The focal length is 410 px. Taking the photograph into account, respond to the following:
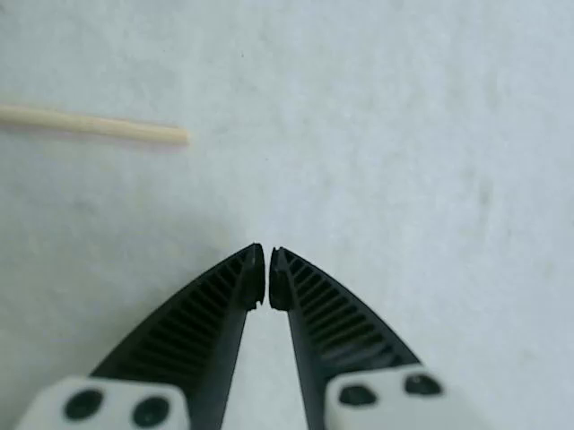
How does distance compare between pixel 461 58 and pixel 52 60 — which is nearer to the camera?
pixel 52 60

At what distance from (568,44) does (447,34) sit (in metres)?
0.086

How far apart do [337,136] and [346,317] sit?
118 millimetres

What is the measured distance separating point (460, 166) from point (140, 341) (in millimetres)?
196

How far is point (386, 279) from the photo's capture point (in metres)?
0.214

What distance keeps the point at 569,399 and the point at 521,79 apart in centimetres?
21.4

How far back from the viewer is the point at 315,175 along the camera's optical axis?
0.640ft

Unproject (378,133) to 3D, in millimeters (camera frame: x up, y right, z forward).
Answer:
(38, 49, 206)

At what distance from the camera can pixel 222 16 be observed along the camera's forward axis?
175 mm

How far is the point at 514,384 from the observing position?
0.255m

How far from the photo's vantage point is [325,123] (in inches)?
7.68

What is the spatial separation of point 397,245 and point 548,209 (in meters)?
0.112

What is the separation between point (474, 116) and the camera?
0.226m

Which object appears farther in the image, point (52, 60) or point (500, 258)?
point (500, 258)

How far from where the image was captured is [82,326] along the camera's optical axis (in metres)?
0.162

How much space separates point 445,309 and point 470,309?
0.019m

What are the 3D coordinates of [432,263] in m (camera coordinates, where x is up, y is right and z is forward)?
(-0.030, 0.083, 0.225)

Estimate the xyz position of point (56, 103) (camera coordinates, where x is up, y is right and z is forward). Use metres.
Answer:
(0.040, -0.085, 0.155)

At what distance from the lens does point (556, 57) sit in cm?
23.8

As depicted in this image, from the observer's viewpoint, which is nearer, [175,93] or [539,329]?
[175,93]

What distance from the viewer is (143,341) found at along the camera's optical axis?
91 millimetres
